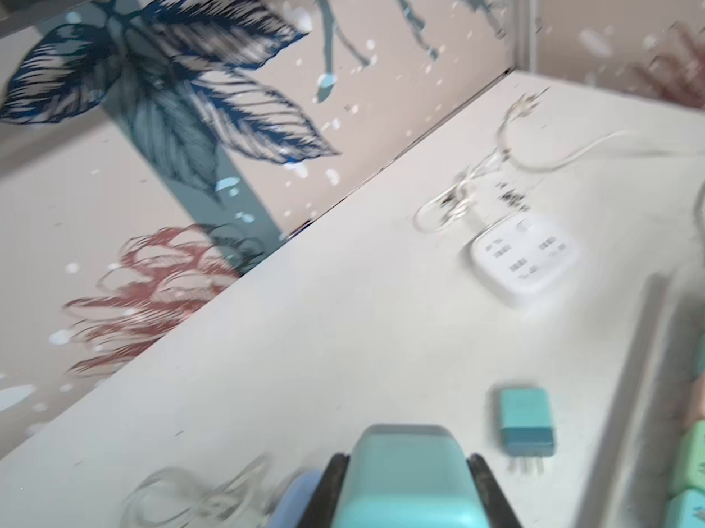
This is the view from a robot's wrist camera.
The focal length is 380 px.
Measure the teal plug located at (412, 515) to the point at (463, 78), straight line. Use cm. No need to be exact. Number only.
75
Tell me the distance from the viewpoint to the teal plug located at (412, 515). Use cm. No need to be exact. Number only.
6
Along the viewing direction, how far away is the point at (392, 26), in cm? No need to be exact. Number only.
57
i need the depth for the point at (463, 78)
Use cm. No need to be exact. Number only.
68
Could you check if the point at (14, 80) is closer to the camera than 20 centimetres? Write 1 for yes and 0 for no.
0
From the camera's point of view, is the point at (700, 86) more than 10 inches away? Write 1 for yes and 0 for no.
1
